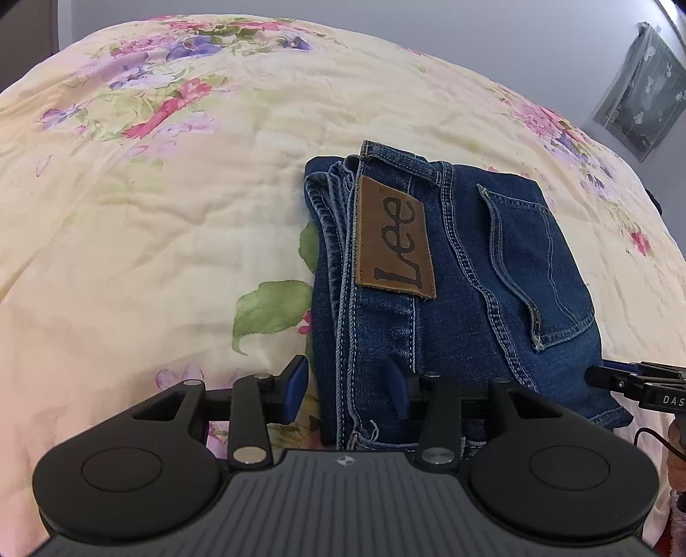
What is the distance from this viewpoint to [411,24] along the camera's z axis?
1.22m

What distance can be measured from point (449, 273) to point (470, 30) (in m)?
1.83

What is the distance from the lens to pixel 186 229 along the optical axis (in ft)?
0.57

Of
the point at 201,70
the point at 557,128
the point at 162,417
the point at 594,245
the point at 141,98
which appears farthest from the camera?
the point at 557,128

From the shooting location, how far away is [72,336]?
0.12m

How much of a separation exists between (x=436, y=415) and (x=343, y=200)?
0.14 metres

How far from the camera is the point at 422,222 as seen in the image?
0.637 ft

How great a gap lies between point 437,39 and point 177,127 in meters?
1.72

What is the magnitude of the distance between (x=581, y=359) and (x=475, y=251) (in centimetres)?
11.0

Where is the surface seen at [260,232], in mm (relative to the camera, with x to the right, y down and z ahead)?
(-52, -33, 190)

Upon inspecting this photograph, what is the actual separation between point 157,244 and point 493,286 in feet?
0.66

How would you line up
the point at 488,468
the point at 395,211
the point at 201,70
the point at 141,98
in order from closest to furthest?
1. the point at 488,468
2. the point at 395,211
3. the point at 141,98
4. the point at 201,70

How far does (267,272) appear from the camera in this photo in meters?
0.18

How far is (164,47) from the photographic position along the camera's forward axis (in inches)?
13.07

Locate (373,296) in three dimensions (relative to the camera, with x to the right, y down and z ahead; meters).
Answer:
(0.014, 0.005, 0.156)

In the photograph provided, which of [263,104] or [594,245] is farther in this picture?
[594,245]

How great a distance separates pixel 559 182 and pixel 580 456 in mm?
494

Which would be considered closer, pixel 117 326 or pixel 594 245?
pixel 117 326

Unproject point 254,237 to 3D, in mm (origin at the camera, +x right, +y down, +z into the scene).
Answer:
(-54, -30, 187)

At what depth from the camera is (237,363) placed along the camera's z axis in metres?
0.14

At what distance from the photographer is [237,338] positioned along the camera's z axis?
0.492 ft

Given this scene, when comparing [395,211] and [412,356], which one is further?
[395,211]

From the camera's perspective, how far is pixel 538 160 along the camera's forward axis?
419 millimetres
